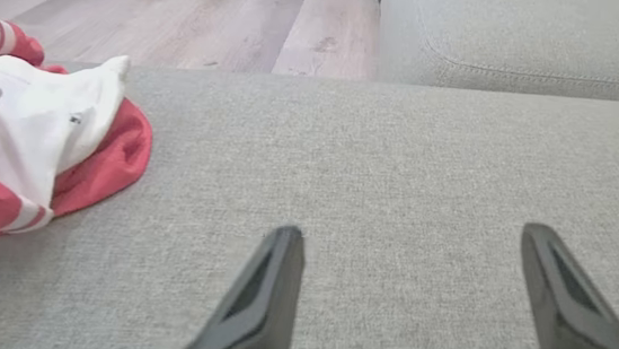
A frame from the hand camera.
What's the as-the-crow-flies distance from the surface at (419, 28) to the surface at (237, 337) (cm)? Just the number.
66.3
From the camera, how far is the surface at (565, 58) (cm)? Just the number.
57.7
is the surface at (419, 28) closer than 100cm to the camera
Yes
